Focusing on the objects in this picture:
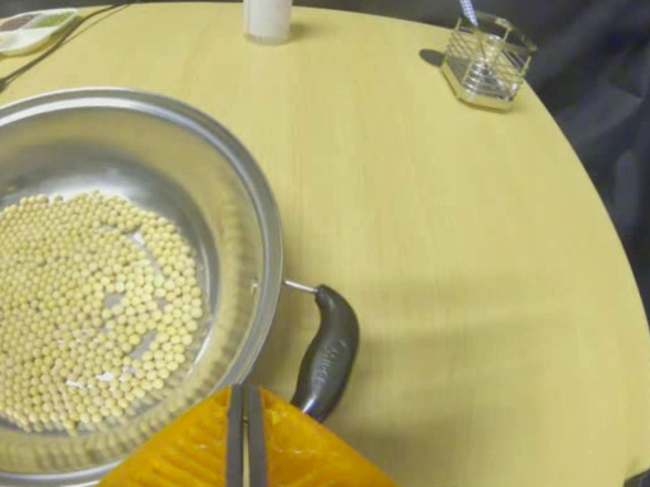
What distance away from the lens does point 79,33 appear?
44.0 centimetres

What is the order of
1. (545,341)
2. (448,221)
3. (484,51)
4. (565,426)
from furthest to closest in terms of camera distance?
(484,51) → (448,221) → (545,341) → (565,426)

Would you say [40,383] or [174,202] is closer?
[40,383]

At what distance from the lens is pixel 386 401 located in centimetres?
22.4

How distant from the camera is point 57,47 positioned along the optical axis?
412 millimetres

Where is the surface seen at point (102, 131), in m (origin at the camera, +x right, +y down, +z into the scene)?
(-0.152, -0.088, 0.243)

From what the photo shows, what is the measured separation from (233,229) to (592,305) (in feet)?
0.97

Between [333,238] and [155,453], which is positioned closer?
[155,453]

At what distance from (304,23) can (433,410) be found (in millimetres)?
558

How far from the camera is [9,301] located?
0.21 m

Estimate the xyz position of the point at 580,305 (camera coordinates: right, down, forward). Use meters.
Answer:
(0.213, 0.059, 0.287)

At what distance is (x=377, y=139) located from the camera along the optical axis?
0.36m

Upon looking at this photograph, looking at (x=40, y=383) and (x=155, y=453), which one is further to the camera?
(x=40, y=383)

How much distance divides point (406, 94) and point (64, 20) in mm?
504

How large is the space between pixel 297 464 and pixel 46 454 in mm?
148

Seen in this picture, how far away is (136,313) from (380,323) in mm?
152

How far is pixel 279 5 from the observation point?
0.41 metres

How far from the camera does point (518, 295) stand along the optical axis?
28.4 cm

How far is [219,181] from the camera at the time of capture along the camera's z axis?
0.747ft

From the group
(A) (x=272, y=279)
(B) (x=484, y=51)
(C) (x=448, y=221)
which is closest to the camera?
(A) (x=272, y=279)

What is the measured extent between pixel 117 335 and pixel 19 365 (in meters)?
0.07

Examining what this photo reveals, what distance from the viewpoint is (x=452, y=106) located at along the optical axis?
0.42 metres

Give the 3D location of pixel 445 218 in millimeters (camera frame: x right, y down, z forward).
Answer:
(97, -22, 318)
